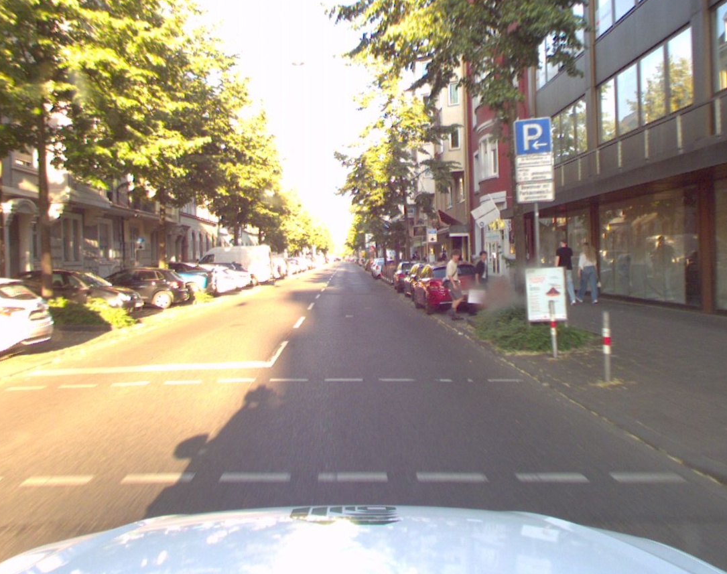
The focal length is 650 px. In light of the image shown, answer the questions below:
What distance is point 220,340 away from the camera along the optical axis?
1292cm

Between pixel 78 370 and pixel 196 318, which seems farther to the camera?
pixel 196 318

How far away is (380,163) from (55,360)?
26.1 m

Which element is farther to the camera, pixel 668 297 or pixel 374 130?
pixel 374 130

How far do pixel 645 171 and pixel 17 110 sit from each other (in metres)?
13.3

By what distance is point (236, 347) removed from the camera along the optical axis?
38.5ft

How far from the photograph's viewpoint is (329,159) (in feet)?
119

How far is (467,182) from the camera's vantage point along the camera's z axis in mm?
38985

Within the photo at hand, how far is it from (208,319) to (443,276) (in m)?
6.85

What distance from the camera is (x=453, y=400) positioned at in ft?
23.9

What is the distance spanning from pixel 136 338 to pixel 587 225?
13970 millimetres

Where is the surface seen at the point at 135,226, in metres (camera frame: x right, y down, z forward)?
(-13.45, -3.52, 37.33)

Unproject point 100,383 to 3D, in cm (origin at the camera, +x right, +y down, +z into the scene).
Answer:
(-353, 127, 859)

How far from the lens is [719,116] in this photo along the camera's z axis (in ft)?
36.3

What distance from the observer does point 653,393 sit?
7256mm

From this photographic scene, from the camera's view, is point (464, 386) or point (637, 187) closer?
point (464, 386)

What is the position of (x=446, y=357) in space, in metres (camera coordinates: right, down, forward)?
(1.29, 1.09, 10.49)

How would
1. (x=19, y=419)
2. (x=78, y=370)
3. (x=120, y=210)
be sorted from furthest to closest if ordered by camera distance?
(x=120, y=210) > (x=78, y=370) > (x=19, y=419)

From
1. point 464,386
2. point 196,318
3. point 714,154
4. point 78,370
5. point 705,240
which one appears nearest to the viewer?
point 464,386

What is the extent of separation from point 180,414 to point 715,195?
11.8 metres

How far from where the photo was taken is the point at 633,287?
17494 mm

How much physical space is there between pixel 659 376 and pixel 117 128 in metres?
14.9

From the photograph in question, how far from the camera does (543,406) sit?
23.1 feet
